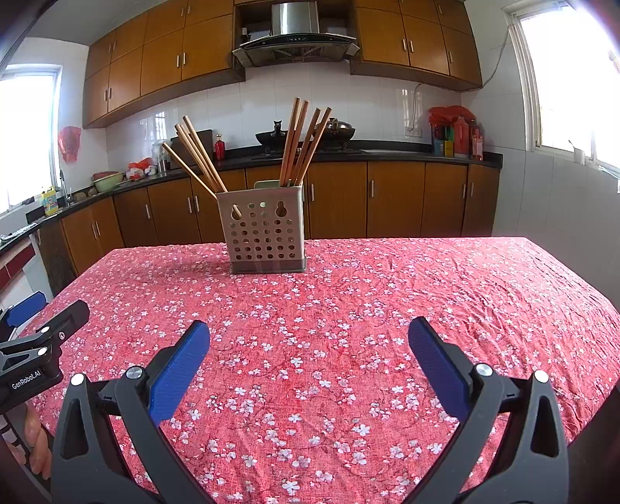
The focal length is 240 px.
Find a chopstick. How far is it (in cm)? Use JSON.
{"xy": [309, 160], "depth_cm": 30.0}
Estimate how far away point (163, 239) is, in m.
1.507
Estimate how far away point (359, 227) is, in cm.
153.3
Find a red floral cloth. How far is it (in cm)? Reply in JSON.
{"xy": [309, 399], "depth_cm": 18.1}
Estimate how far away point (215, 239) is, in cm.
152.5
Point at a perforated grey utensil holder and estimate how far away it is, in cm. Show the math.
Location: (266, 240)
Edges: (224, 233), (303, 228)
Span in pixels = √((303 - 224)² + (233 - 228)²) = 79 px
True span ≈ 12.5 cm
Depth = focal length × true span / span in pixels = 240 × 12.5 / 79 = 38.0 cm
